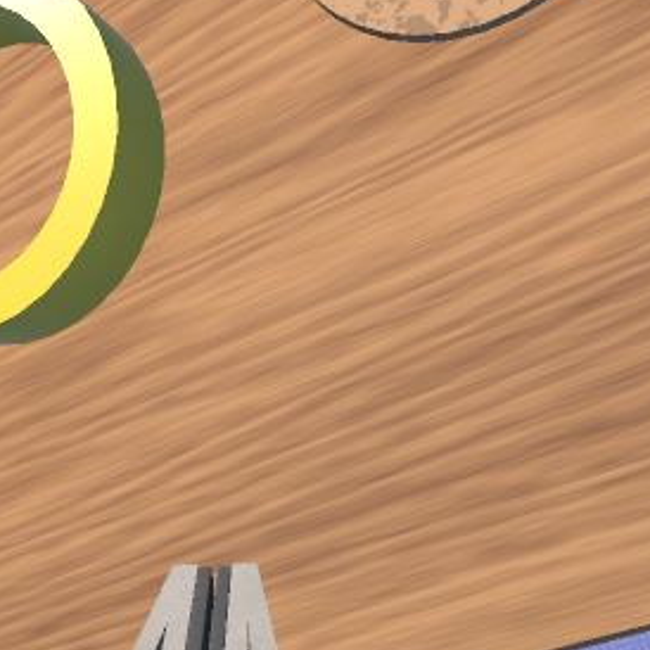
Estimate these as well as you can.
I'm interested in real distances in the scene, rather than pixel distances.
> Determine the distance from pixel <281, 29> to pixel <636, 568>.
0.152 metres
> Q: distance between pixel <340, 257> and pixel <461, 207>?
0.031 metres
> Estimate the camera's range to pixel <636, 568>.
0.159 metres
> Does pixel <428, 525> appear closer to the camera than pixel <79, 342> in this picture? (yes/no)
Yes
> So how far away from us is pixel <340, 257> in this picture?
0.184 metres
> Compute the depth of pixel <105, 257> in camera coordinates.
0.187 metres
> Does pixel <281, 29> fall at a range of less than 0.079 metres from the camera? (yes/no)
No
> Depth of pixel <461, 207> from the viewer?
0.177 metres
